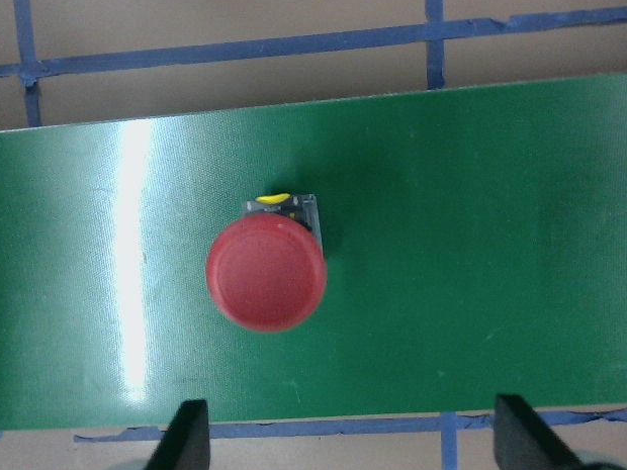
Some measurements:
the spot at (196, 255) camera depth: 22.5 centimeters.
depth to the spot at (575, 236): 21.1 centimeters.
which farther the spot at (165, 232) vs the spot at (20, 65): The spot at (20, 65).
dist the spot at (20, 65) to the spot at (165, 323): 19.1 centimeters.
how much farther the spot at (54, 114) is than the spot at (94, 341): 5.5 centimeters.
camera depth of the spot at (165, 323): 23.0 centimeters.
